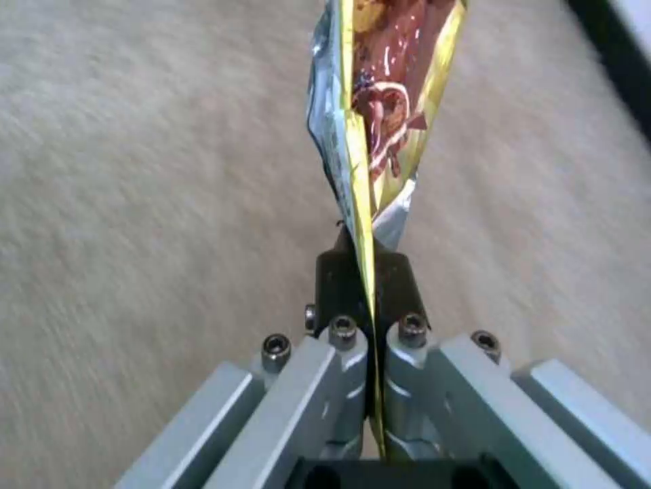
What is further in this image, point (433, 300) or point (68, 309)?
point (433, 300)

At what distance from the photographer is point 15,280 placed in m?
0.200

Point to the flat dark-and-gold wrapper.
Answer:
(380, 116)

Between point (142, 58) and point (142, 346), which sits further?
point (142, 58)

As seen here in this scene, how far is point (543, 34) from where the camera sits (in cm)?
47.9

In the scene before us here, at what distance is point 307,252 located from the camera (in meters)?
0.262

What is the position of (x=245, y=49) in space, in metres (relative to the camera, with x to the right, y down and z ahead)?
(-0.075, -0.139, 0.308)

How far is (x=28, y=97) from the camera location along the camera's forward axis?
0.234 m

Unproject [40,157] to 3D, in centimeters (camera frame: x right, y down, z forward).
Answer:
(-19.6, -4.6, 22.5)

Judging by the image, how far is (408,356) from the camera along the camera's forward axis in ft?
0.298

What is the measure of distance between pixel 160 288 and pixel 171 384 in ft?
0.159

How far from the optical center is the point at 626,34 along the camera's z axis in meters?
0.473

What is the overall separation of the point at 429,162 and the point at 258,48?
0.614 feet

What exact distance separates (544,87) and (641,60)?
157 millimetres

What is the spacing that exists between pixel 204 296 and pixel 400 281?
0.157m

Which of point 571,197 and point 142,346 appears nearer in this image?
point 142,346

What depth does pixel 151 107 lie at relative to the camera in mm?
261

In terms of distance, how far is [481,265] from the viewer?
0.313 meters
